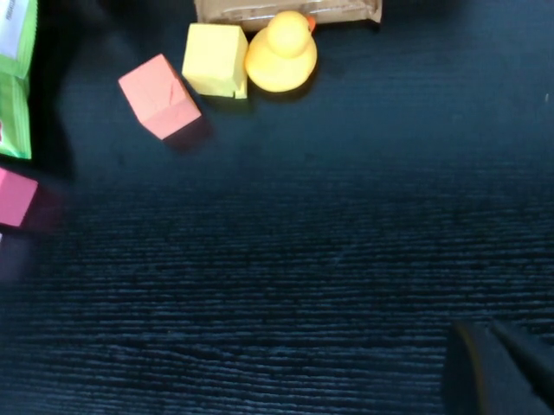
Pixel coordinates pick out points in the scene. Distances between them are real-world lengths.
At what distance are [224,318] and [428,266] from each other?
0.139 meters

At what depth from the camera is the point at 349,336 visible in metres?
0.342

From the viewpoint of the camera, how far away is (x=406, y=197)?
354 millimetres

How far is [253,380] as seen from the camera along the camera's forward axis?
346mm

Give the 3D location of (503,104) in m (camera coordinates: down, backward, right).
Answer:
(-0.078, -0.357, 0.153)

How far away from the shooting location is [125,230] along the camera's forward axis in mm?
377

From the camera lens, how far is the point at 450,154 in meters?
0.355

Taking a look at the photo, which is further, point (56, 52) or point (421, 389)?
point (56, 52)

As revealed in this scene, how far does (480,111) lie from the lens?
358mm

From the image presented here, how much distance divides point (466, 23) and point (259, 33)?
14.5 centimetres

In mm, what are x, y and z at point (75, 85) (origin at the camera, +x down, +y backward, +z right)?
(-102, -403, -152)

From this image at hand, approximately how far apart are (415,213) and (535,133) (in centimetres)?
9.5

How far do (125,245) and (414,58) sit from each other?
243mm

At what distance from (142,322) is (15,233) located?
11.8 centimetres

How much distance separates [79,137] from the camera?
1.295 feet

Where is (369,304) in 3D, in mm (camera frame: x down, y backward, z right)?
(56, -344, 61)

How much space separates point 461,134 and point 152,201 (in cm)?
21.9

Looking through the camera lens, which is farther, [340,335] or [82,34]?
[82,34]

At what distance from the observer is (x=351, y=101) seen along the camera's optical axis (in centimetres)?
37.2

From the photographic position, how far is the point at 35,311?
37.6 cm
